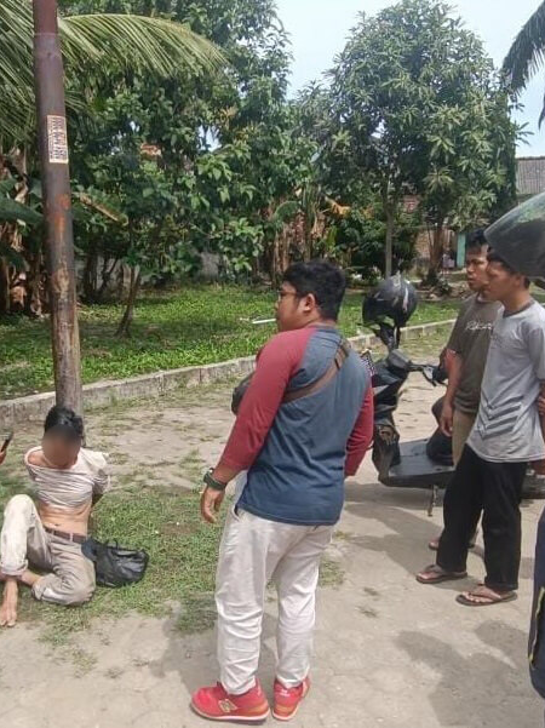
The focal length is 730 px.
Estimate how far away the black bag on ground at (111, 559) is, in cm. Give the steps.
Endpoints: (87, 556), (149, 556)
True size ≈ 29.7 cm
Size in pixels = 149 - 87 = 62 px
Distance from the camera = focal length * true size / size in pixels = 730 * 29.7 / 62 = 349.7 cm
